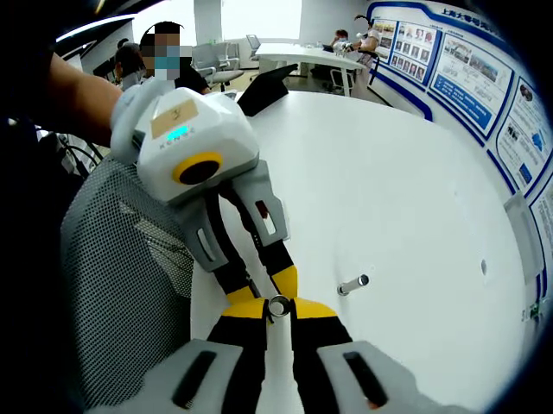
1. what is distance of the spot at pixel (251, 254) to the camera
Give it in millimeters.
Roughly 228 mm.
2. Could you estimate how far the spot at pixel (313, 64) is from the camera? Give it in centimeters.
Somewhere near 182.2 cm.
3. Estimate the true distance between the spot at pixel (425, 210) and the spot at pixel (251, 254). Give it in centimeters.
It comes to 33.5 cm.
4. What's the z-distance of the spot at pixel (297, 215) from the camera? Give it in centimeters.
Its depth is about 26.4 cm.
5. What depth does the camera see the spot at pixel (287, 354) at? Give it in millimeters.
Maybe 162 mm.
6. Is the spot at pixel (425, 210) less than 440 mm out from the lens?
yes
